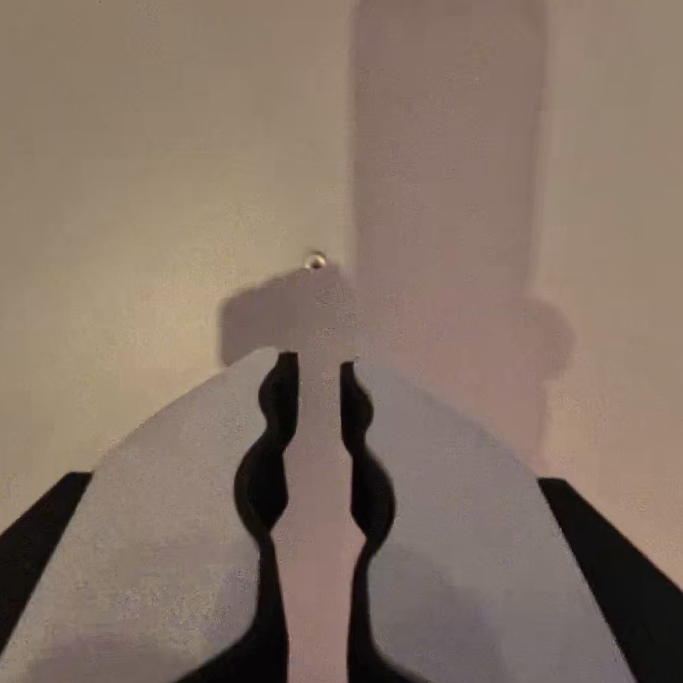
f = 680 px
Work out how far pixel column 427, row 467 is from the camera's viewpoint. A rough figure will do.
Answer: Roughly 9cm from the viewpoint.
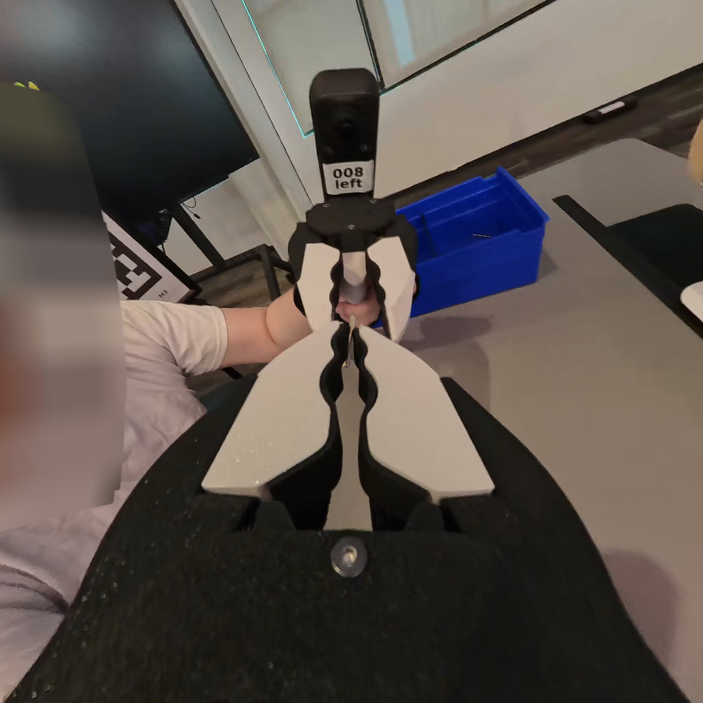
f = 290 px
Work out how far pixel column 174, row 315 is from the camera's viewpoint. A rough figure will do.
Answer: Roughly 44cm from the viewpoint.
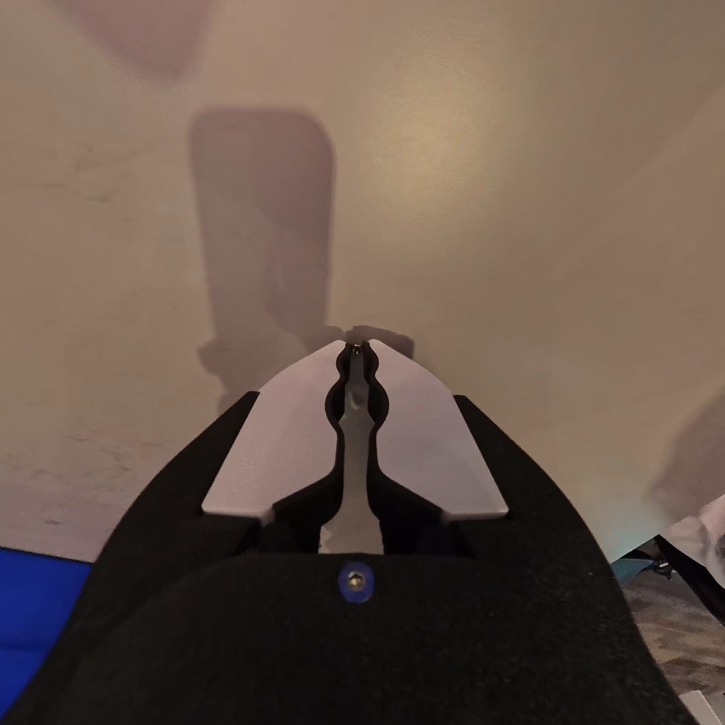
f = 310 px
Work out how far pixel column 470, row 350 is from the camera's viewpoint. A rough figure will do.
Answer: Roughly 15cm from the viewpoint.
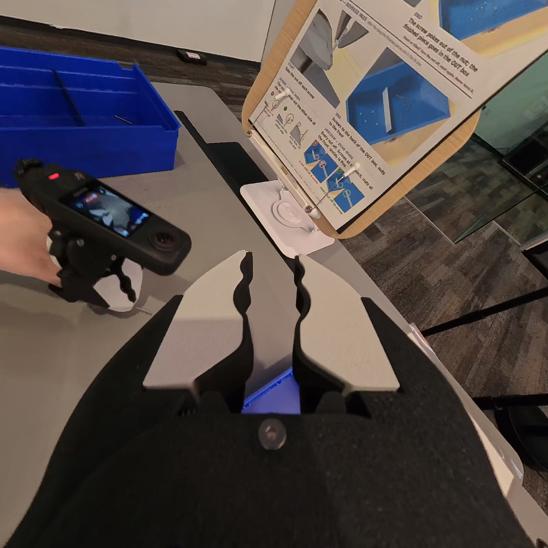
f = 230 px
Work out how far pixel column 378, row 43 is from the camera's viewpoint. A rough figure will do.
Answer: Roughly 30cm from the viewpoint.
